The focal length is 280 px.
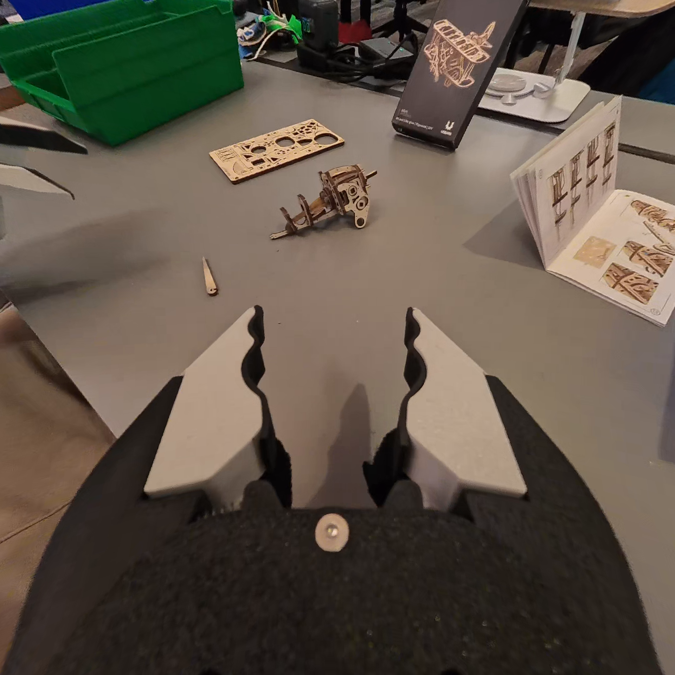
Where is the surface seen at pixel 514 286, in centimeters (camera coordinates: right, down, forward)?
(15.3, -4.4, 24.6)

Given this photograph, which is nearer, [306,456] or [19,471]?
[306,456]

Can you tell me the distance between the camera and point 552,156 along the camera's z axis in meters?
0.22

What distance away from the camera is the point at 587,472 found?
0.17 metres

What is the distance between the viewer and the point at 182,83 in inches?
17.24

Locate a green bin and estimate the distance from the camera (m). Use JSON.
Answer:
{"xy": [124, 69], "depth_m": 0.376}

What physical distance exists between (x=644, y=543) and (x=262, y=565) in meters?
0.21

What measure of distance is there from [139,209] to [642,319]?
501 millimetres

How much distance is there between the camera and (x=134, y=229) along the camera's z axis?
31.0 centimetres

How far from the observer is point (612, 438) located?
0.18 meters

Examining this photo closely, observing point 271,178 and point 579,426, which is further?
point 271,178

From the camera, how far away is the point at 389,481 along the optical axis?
0.17m

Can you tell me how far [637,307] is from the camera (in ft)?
0.74

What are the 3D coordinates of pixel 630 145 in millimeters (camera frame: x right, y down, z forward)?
(370, -243, 357)

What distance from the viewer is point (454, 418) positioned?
75 mm

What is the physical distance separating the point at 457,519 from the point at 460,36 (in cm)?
48.5

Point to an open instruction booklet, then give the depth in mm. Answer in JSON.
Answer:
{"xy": [599, 226], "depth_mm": 276}

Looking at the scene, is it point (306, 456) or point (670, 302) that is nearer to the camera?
point (306, 456)

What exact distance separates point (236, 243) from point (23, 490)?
0.26m
